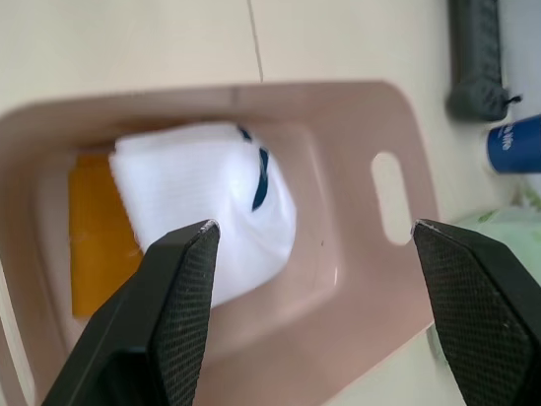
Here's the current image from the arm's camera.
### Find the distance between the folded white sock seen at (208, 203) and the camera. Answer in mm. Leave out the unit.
209

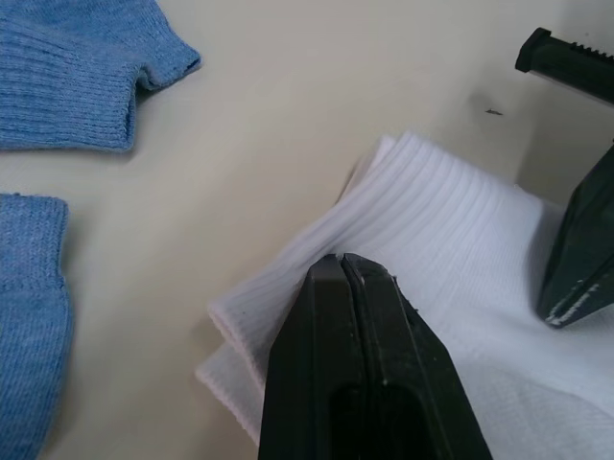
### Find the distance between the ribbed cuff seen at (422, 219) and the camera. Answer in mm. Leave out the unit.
106

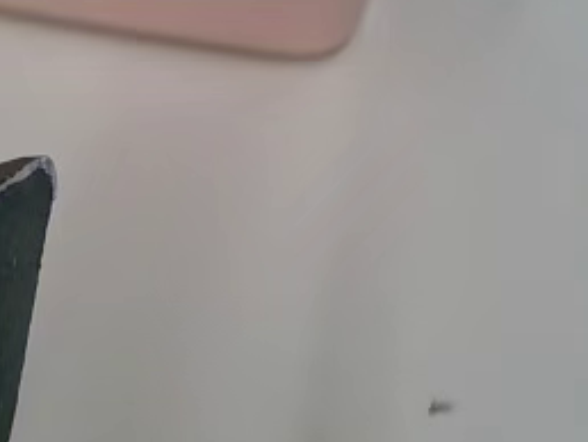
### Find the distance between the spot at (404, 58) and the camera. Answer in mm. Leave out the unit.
340

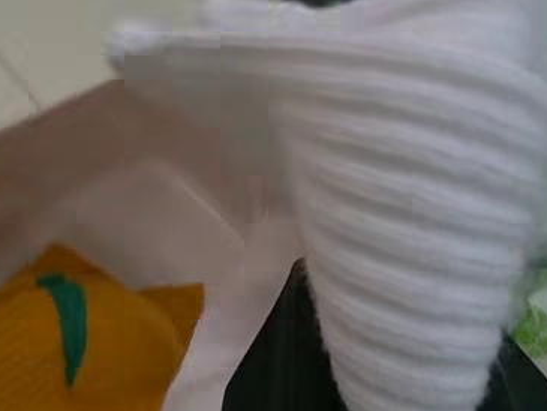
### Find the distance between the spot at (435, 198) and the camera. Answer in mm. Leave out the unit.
55

